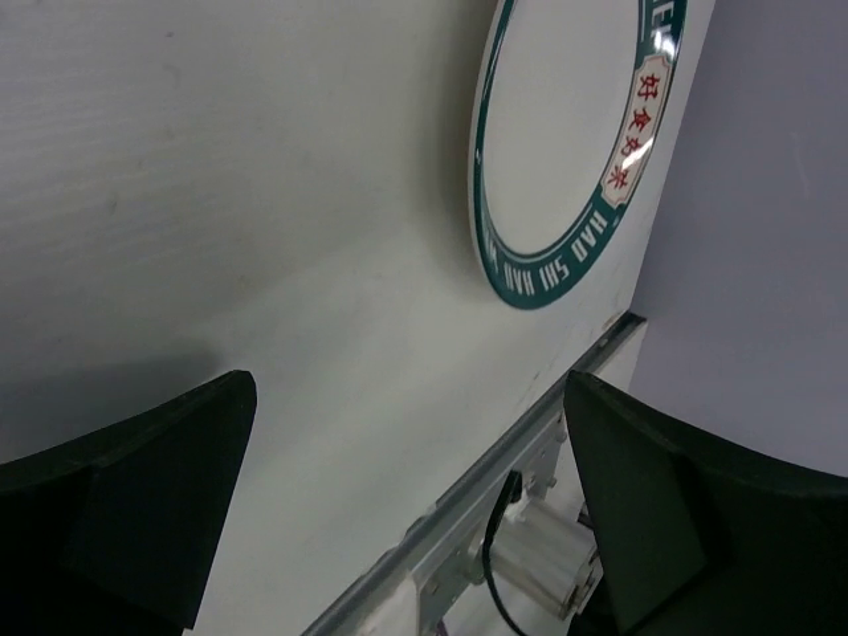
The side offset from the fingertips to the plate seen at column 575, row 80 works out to 77 mm right.
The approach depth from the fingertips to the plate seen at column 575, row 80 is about 167 mm.
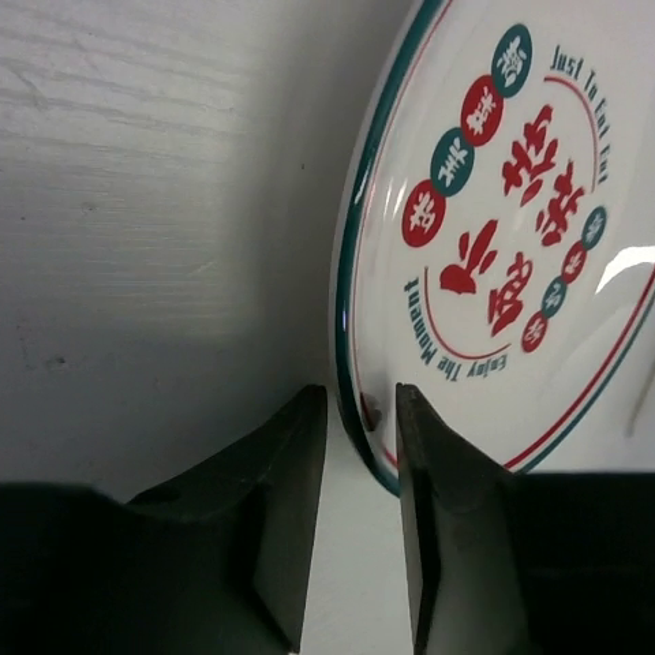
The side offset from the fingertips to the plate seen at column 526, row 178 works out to 54 mm right.
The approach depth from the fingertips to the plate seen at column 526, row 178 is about 70 mm.
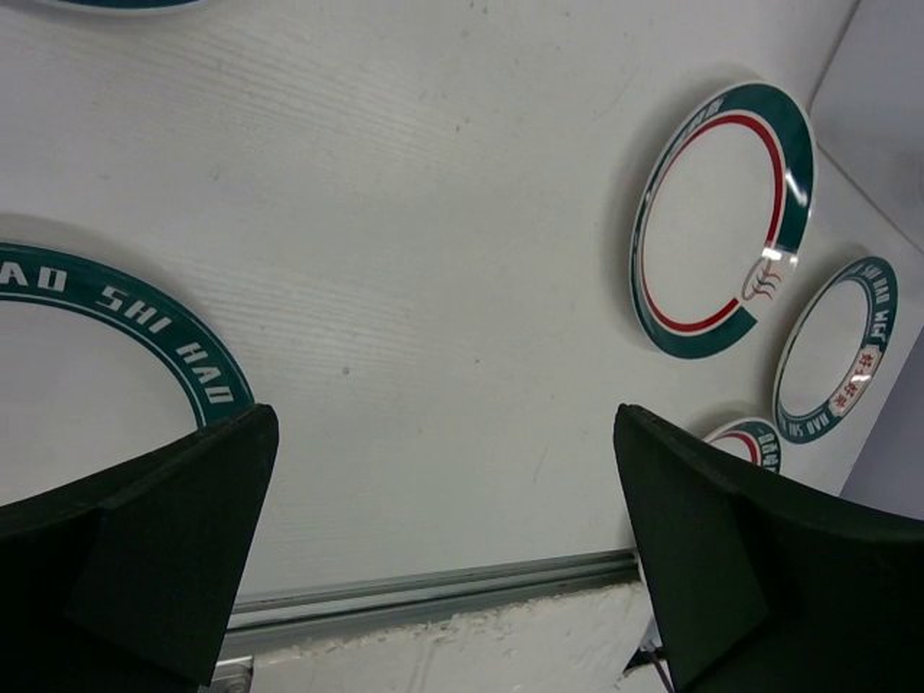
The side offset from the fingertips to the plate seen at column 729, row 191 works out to 202 mm right.
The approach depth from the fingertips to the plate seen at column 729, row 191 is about 275 mm.
